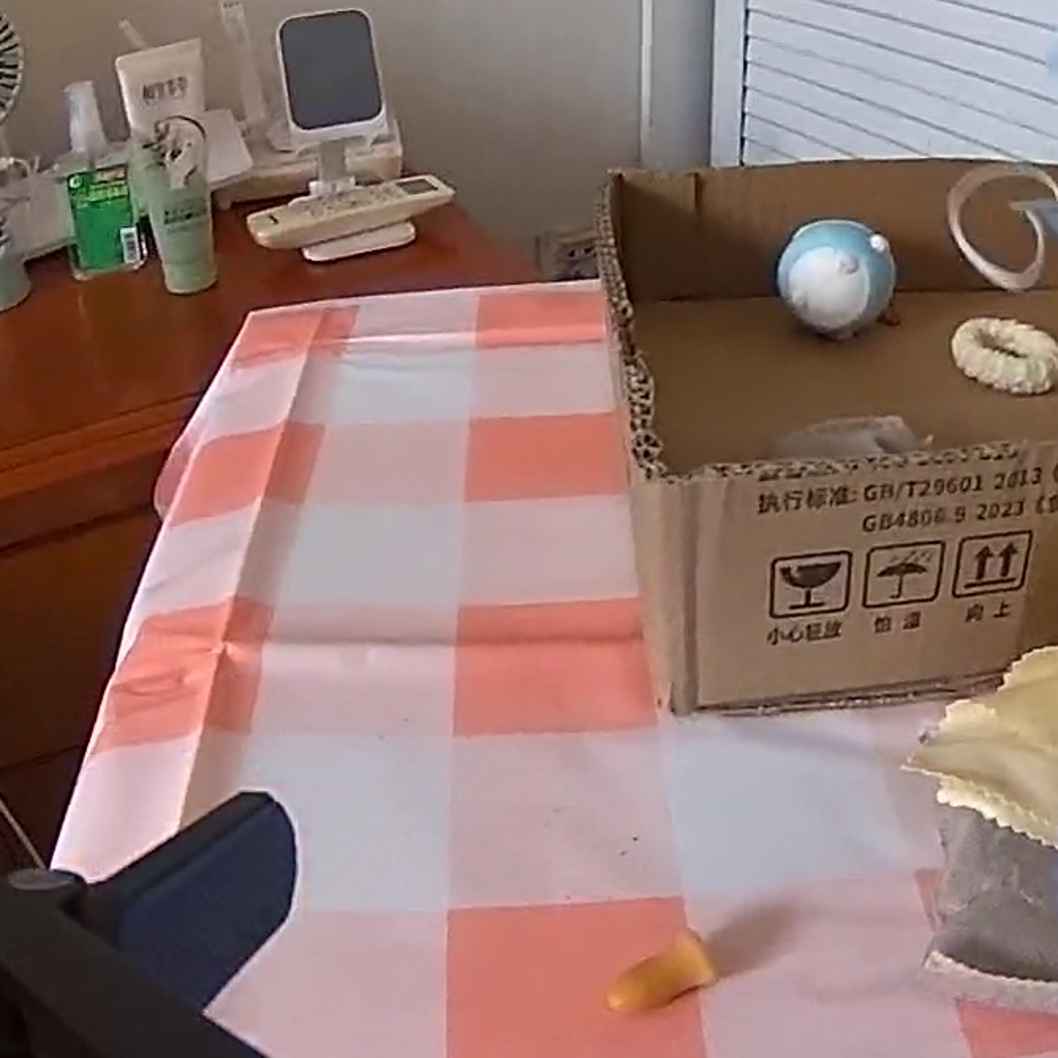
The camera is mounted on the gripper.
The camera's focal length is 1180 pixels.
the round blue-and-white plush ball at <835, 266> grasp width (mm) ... 44
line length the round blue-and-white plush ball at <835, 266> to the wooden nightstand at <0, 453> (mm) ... 412
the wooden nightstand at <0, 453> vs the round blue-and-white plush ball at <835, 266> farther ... wooden nightstand
